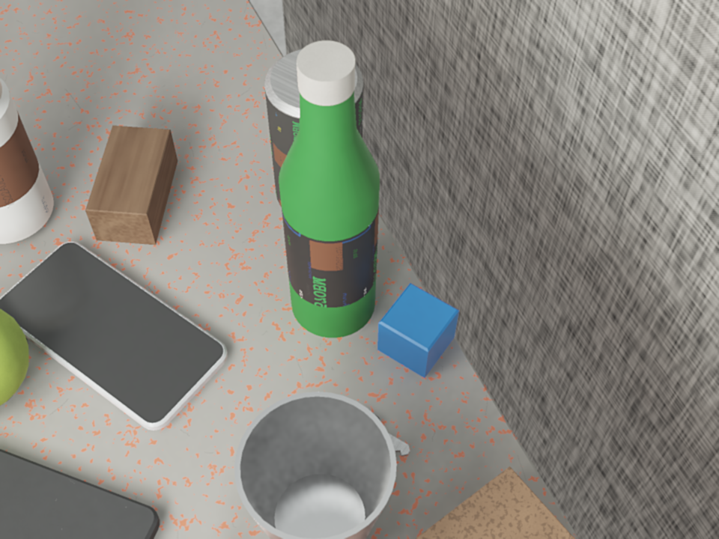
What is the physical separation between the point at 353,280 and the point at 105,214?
196mm

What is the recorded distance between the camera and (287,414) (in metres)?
0.546

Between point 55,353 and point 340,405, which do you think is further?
point 55,353

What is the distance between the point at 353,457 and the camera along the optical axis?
1.883 ft

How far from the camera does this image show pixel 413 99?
1.296 meters

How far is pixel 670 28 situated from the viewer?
738 mm

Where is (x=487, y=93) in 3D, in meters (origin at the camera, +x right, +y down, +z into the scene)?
(0.145, -0.200, 1.077)

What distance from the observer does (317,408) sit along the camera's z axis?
21.62 inches

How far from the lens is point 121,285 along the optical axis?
0.675 m

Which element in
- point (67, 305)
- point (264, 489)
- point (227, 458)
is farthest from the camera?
point (67, 305)

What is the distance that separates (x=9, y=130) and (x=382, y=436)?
0.323 m

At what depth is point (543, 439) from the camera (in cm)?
130.1

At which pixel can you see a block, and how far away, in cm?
(132, 185), 68.9 cm

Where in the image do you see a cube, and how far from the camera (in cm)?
(417, 329), 62.1 cm

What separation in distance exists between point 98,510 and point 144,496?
30mm

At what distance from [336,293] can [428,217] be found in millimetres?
807

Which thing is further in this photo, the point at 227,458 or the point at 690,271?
the point at 690,271

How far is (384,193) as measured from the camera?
156.4 cm

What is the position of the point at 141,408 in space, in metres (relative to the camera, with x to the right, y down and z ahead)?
(-0.142, 0.091, 0.621)
